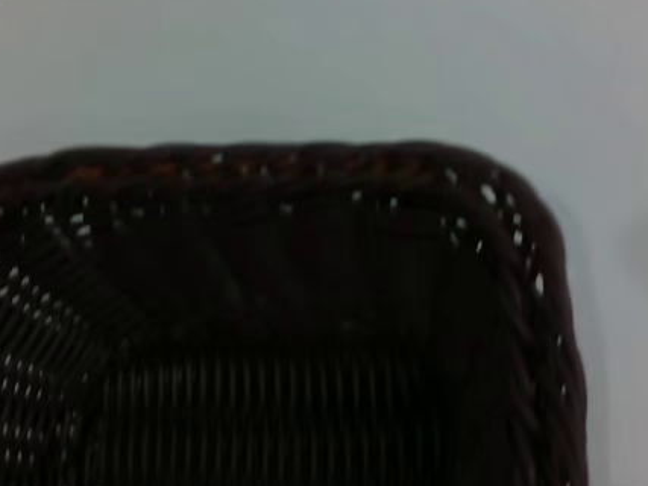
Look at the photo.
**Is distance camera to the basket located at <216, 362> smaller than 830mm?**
Yes.

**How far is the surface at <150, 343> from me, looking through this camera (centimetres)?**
The surface at <150, 343> sits about 36.7cm away.

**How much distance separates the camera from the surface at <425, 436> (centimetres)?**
Close to 32.7cm.

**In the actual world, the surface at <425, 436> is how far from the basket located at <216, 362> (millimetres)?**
Straight line: 86mm.

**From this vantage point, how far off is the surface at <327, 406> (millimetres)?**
Approximately 341mm.

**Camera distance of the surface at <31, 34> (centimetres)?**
46.0cm, roughly.

